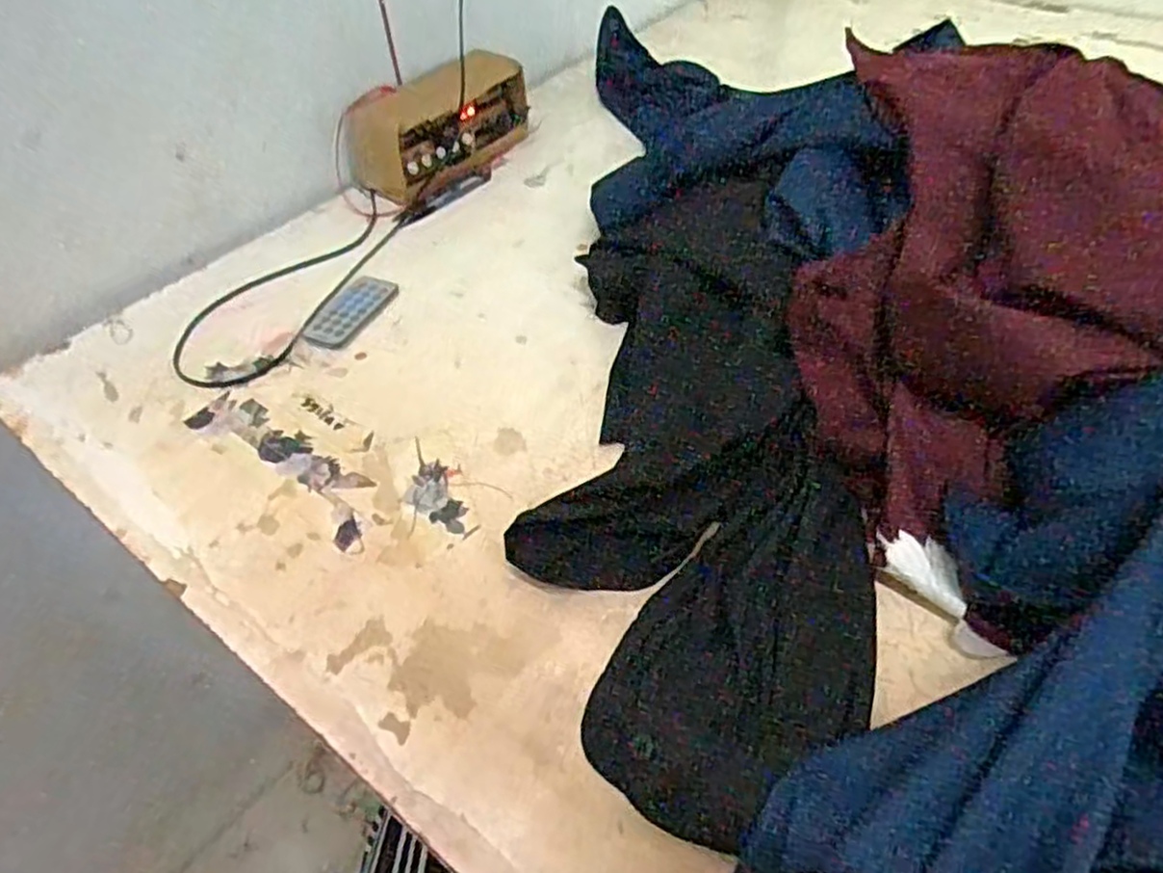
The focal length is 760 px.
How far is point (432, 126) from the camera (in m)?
0.71
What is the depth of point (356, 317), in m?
0.61
